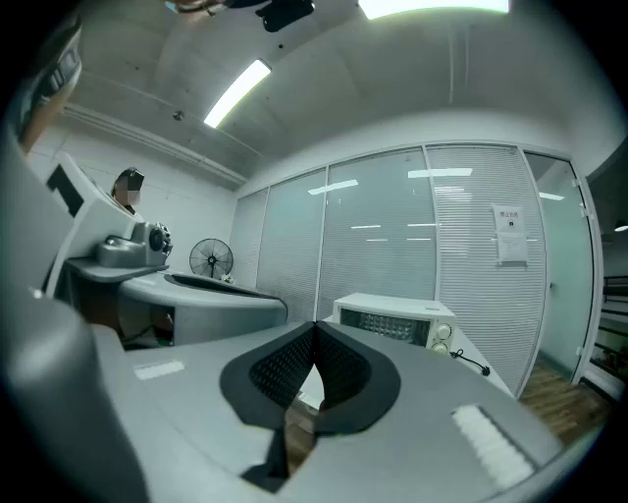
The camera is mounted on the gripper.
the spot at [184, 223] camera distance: 6.7 ft
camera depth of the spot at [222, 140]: 7.2 ft
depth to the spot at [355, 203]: 4.6 ft
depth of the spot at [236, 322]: 0.2 ft
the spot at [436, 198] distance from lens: 3.3 ft
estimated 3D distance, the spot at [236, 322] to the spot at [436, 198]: 4.8 ft
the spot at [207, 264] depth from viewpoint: 7.3 ft
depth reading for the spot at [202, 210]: 7.6 ft
